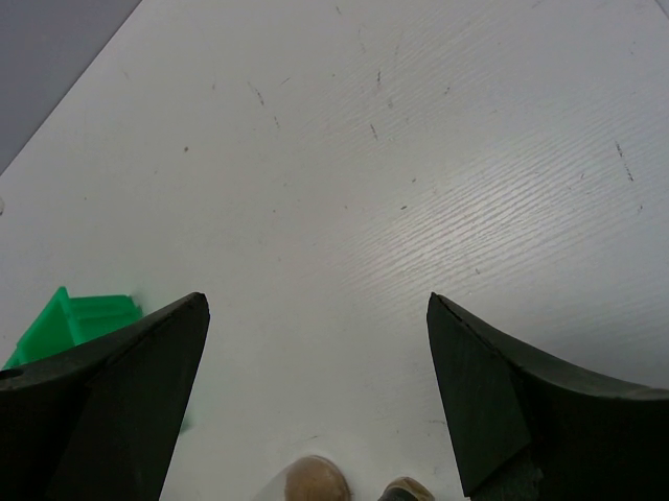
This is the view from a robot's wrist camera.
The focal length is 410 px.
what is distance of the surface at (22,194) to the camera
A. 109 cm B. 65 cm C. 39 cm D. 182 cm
B
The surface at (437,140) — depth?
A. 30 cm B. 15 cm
A
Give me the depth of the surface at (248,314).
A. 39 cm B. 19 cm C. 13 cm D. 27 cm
A
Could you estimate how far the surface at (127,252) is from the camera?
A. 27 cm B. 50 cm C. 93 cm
B
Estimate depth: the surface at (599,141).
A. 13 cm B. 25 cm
B
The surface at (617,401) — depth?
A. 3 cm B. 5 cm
B
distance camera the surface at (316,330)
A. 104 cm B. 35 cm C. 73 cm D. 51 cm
B
